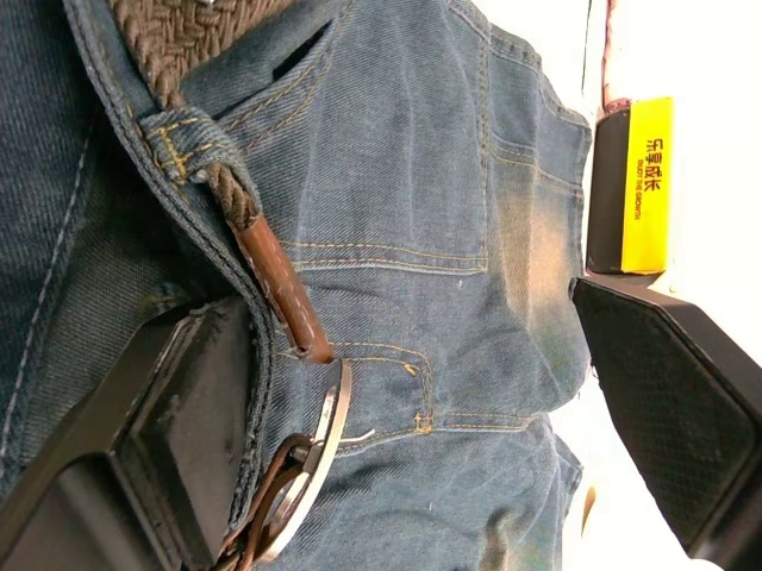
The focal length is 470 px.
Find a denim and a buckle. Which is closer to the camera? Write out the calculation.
Denim: at (411, 161), depth ~ 21.5 cm
Buckle: at (294, 476), depth ~ 9.9 cm
Depths: 9.9 < 21.5
Closer to the camera: buckle
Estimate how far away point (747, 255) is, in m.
0.54
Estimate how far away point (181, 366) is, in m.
0.06
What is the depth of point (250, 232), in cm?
8.3
